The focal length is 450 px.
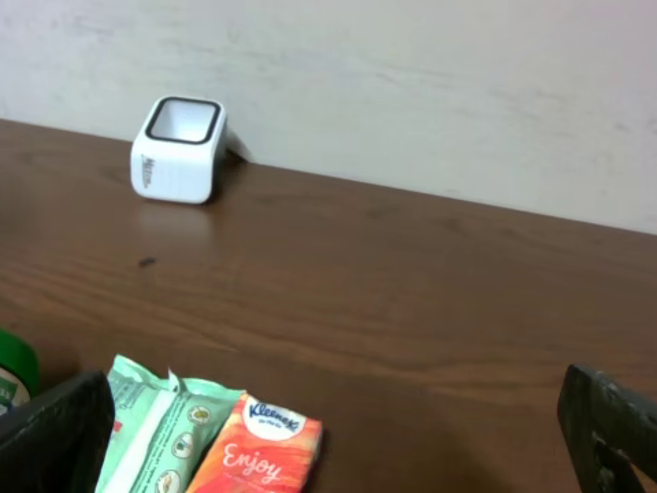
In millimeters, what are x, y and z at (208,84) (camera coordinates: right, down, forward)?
(-157, -213, 581)

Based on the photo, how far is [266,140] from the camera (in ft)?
1.999

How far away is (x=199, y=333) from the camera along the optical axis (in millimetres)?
333

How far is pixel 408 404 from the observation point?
0.304 meters

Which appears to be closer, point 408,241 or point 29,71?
point 408,241

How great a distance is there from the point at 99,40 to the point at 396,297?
507 millimetres

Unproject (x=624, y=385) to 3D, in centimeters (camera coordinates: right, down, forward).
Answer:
(23.3, 10.9, 34.6)

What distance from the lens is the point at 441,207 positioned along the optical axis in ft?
1.912

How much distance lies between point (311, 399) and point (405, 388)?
0.226 ft

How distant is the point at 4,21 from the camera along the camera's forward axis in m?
0.577

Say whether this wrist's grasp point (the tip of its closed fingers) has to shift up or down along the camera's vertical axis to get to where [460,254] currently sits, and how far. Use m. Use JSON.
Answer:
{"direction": "up", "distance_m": 0.026}

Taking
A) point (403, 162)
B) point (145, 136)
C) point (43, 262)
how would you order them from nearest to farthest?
point (43, 262), point (145, 136), point (403, 162)

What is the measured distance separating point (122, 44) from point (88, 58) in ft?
0.182

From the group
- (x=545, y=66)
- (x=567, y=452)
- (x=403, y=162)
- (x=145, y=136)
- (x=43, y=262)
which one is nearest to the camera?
(x=567, y=452)

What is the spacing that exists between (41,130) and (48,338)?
44.5cm

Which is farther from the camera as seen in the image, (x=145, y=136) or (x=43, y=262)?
(x=145, y=136)

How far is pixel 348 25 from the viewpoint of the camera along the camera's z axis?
52.5 centimetres

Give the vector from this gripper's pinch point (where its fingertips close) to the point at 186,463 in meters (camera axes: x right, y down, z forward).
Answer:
(-0.070, 0.073, 0.124)

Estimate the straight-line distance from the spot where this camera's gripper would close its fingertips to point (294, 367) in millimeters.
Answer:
230

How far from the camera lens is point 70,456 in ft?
0.274

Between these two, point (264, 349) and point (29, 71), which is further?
point (29, 71)

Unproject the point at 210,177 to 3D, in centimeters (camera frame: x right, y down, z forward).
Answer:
(-12.9, -7.5, 48.3)

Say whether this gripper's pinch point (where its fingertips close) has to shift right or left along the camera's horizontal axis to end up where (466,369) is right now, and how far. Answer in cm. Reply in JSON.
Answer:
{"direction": "right", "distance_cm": 10.5}

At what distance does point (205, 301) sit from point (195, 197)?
0.558 ft

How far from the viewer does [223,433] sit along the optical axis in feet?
0.762

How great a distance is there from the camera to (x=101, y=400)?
92 millimetres

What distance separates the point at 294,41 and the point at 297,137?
119 mm
